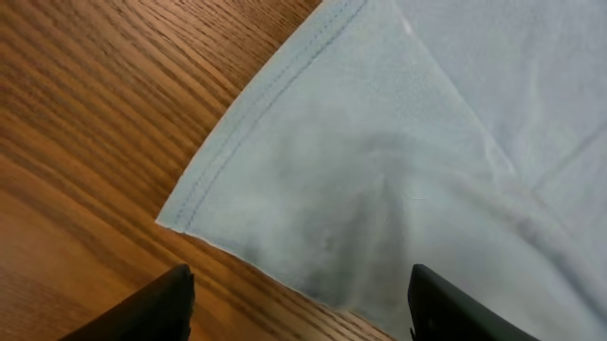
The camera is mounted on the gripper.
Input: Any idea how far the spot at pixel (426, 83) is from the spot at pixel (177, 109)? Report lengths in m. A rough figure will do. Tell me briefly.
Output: roughly 0.13 metres
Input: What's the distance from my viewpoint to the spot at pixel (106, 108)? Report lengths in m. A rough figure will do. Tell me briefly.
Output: I'd estimate 0.15 metres.
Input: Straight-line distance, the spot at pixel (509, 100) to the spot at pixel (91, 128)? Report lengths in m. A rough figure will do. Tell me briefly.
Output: About 0.22 metres.
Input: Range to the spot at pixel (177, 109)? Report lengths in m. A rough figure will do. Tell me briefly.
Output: Looks like 0.15 metres.
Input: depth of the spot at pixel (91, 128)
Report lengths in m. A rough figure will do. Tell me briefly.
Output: 0.15 metres or so.
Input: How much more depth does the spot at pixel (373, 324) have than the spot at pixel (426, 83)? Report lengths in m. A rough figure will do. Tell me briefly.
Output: I'd say 0.04 metres.
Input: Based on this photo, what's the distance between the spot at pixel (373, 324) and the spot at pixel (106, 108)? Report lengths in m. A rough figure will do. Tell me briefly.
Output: roughly 0.20 metres
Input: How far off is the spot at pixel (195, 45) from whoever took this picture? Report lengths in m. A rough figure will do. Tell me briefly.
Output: Approximately 0.14 metres.
